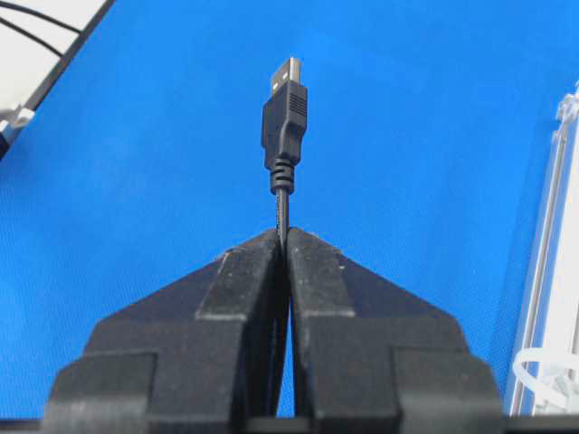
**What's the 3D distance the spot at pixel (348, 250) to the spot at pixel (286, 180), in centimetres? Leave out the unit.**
13.0

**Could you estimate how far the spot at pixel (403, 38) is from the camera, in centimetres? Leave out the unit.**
33.7

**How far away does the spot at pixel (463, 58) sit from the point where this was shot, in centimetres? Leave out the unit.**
33.3

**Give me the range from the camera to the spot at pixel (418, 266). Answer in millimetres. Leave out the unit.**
271

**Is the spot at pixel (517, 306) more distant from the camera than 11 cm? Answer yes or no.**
Yes

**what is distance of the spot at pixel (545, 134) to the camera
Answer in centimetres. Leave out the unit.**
31.3

